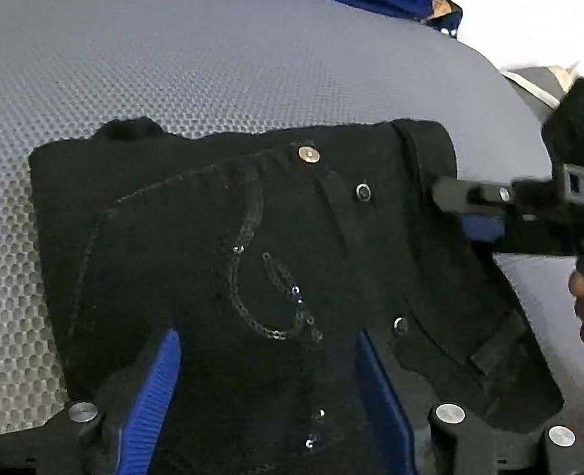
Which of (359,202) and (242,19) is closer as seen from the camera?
(359,202)

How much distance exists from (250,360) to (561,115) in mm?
262

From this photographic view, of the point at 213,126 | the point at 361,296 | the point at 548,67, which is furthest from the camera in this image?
the point at 548,67

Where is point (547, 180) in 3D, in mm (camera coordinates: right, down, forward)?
(130, -28, 172)

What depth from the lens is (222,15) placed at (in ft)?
1.085

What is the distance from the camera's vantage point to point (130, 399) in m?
0.080

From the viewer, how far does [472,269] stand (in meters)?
0.226

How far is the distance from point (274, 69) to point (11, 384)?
0.291 meters

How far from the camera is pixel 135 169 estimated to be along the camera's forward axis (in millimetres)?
155

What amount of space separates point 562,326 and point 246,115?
1.095ft

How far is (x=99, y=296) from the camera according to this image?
131 mm

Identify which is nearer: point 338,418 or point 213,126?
point 338,418

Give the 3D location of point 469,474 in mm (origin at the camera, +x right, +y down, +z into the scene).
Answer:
(33, 42, 58)

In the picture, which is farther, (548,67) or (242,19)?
(548,67)

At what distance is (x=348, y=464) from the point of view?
0.137 metres

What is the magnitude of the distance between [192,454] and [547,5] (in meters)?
1.044

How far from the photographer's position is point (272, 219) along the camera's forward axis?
0.520ft

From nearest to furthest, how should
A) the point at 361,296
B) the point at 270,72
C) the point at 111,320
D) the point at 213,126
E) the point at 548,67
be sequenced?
the point at 111,320 < the point at 361,296 < the point at 213,126 < the point at 270,72 < the point at 548,67

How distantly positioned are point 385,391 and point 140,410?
0.185 feet

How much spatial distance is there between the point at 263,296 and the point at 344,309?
3.4 cm

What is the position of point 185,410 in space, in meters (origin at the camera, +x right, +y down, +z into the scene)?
(-0.035, 0.059, 0.125)

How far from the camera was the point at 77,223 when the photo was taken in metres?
0.139

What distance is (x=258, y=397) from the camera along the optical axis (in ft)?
0.440
